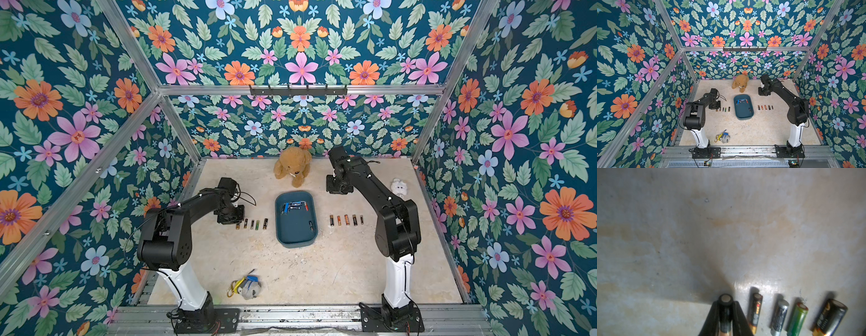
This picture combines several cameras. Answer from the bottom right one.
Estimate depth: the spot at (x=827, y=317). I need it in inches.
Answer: 4.1 in
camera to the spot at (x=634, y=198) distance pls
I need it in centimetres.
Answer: 6.9 cm
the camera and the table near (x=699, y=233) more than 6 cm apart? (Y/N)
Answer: Y
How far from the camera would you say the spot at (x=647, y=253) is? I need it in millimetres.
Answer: 80 mm
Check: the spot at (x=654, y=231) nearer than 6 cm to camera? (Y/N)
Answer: N
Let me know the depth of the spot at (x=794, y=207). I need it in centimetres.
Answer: 8.0 cm
